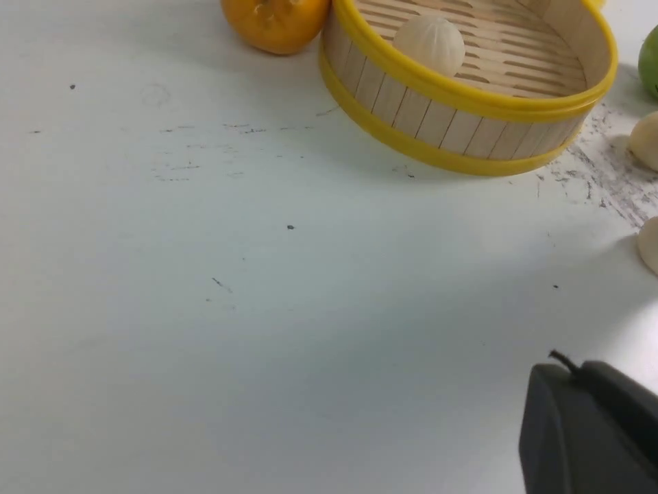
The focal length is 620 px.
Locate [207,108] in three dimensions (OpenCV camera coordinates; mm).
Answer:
(-85, -96, 434)

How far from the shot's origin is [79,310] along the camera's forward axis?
325 millimetres

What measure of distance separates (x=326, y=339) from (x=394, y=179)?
5.51 inches

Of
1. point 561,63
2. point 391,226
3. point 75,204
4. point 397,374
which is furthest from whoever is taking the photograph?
point 561,63

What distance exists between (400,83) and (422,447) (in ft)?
0.760

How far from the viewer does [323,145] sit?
17.20 inches

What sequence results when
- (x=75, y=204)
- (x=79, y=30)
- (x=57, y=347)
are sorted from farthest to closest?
(x=79, y=30) > (x=75, y=204) > (x=57, y=347)

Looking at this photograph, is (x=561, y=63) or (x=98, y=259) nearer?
(x=98, y=259)

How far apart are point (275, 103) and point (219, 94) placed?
0.131 ft

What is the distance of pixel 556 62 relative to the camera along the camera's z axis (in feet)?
1.686

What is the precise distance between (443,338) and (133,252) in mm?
185

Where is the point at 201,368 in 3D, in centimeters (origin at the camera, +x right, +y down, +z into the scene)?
(-6.6, 6.3, 31.9)

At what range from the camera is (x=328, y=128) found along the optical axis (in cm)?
44.9

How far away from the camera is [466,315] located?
374mm

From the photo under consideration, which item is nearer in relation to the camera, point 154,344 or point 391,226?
point 154,344

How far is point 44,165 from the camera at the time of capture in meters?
0.376

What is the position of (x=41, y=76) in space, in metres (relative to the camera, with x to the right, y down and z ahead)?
(-0.193, -0.114, 0.419)

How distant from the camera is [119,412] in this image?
0.976ft

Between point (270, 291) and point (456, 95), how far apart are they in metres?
0.175

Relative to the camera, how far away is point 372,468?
30.7cm

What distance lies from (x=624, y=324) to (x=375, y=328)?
167 mm

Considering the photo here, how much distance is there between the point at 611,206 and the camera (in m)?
0.462
